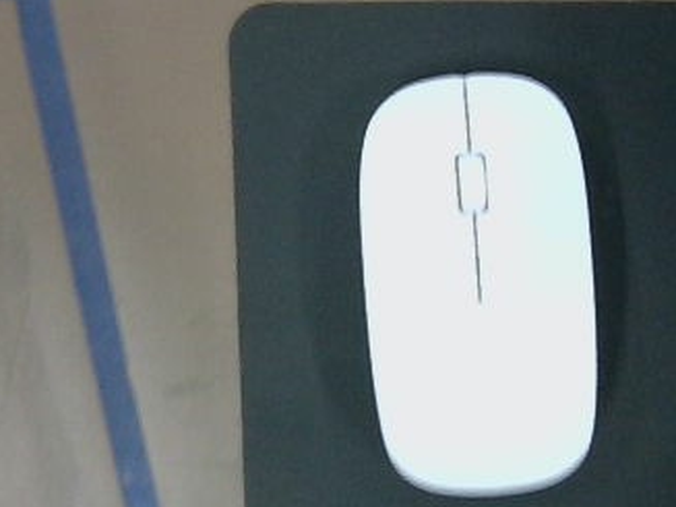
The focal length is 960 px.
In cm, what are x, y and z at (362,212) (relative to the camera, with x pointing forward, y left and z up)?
(24.6, -0.6, 1.1)

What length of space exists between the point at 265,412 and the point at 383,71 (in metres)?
0.099

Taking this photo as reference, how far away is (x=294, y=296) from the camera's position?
0.263 m

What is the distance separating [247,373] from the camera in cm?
26.8

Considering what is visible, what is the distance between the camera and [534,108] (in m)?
0.238

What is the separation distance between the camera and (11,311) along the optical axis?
0.273 metres

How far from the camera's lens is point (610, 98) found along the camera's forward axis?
9.63 inches

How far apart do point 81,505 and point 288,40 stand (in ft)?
0.471

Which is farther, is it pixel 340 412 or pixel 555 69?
pixel 340 412

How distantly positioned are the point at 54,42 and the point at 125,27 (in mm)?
19

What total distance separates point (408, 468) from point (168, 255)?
0.087 meters

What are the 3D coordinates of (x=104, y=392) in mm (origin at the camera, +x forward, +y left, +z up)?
(274, 65, -39)

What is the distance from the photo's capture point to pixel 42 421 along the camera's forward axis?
0.909 feet

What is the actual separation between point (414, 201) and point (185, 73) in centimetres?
7.0

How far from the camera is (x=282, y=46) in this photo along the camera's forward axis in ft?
0.829

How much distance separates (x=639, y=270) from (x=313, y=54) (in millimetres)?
104

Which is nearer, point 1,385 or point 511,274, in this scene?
point 511,274

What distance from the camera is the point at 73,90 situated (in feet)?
0.857

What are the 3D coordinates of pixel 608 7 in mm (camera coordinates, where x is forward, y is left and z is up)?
(241, -70, 63)

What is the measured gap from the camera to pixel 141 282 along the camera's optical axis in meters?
0.267
